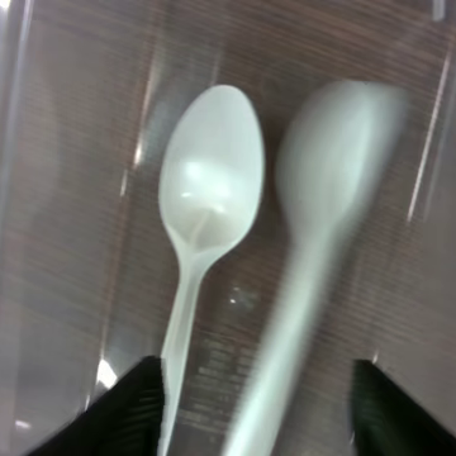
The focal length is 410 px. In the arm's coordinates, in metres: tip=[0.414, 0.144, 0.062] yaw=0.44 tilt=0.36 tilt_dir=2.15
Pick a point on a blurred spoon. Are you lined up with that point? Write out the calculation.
Blurred spoon: at (302, 271)
Where the gripper would land: (266, 299)
Gap right in the picture ≈ 0.014 m
Gap up in the picture ≈ 0.012 m
Picture right, in the arm's axes = (cos(yaw), sin(yaw)) = (cos(0.44), sin(0.44)) = (0.905, 0.426)
Picture up, in the arm's axes = (-sin(yaw), cos(yaw)) = (-0.426, 0.905)
Move = gap right * picture right + gap up * picture up = 0.014 * (0.905, 0.426) + 0.012 * (-0.426, 0.905) = (0.008, 0.017) m
Target = tip + move = (0.414, 0.144) + (0.008, 0.017) = (0.422, 0.161) m
Distance to move = sqrt(0.008^2 + 0.017^2) = 0.019 m
Lined up (within 0.02 m)? 0.019 < 0.02, so yes
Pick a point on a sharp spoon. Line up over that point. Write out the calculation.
Sharp spoon: at (213, 165)
Where the gripper would land: (266, 299)
Gap right in the picture ≈ -0.016 m
Gap up in the picture ≈ 0.052 m
Picture right, in the arm's axes = (cos(yaw), sin(yaw)) = (cos(0.44), sin(0.44)) = (0.905, 0.426)
Picture up, in the arm's axes = (-sin(yaw), cos(yaw)) = (-0.426, 0.905)
Move = gap right * picture right + gap up * picture up = -0.016 * (0.905, 0.426) + 0.052 * (-0.426, 0.905) = (-0.037, 0.040) m
Target = tip + move = (0.414, 0.144) + (-0.037, 0.040) = (0.377, 0.184) m
Distance to move = sqrt((-0.037)^2 + 0.040^2) = 0.054 m
Lined up before moving (within 0.02 m)? 0.054 >= 0.02, so no
